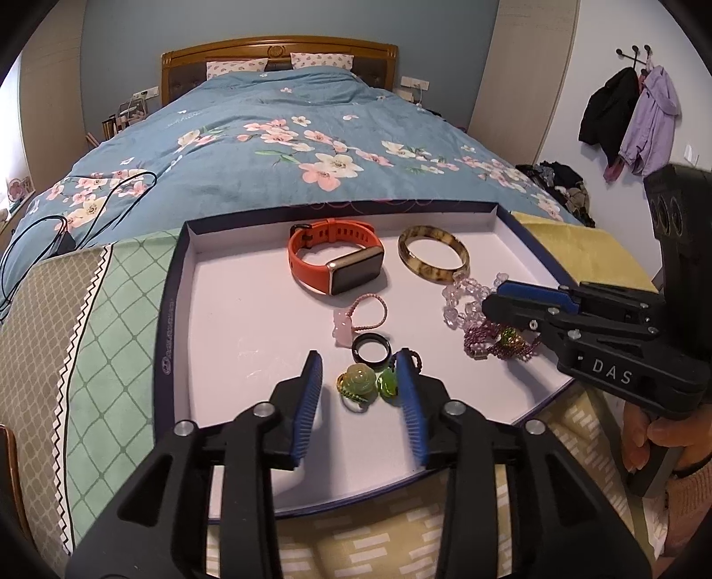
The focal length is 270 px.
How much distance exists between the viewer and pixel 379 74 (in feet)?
5.310

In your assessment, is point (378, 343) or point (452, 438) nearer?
point (452, 438)

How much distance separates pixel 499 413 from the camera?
0.437 ft

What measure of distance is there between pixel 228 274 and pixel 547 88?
2254 millimetres

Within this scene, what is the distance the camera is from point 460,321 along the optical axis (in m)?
0.178

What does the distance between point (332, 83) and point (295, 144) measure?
1253 mm

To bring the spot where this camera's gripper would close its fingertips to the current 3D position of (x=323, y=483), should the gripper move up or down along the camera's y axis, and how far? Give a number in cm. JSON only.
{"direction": "down", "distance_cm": 5.4}

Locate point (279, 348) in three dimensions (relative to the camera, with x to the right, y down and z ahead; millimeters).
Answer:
(-45, 34, 147)

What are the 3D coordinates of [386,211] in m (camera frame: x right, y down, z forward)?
(0.023, -0.064, 0.224)

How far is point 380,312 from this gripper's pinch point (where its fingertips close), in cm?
5.0

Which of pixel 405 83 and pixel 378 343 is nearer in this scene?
pixel 378 343

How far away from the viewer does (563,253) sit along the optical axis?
0.901 feet

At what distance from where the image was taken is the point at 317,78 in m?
1.331

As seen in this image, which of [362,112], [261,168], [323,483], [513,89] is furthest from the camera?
[513,89]

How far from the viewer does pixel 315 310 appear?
0.169 meters

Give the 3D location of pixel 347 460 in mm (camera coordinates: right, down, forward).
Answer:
(-5, 81, 110)

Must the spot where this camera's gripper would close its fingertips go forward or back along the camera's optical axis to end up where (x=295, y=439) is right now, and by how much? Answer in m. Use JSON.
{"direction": "back", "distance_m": 0.060}

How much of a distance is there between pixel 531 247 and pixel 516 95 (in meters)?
2.225

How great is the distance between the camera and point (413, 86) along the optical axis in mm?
1826

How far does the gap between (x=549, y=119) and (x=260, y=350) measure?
2178 millimetres

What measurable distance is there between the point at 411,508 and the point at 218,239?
0.211m

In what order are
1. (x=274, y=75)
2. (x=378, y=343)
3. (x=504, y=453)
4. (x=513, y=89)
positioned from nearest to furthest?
(x=504, y=453) < (x=378, y=343) < (x=274, y=75) < (x=513, y=89)

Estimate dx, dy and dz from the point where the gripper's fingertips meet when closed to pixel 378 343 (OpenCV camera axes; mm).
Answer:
(12, -2, 28)

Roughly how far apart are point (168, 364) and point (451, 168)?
74.0cm

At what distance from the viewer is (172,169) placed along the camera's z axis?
1.313 ft

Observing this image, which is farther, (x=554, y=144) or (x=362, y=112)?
(x=554, y=144)

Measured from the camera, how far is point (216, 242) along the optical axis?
18.5 cm
